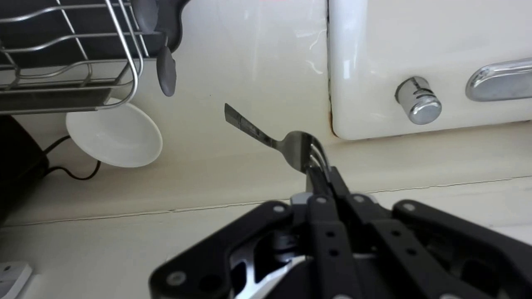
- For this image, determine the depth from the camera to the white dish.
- About 19.1 in.
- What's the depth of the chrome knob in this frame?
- About 15.2 in.
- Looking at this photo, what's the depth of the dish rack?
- About 14.3 in.
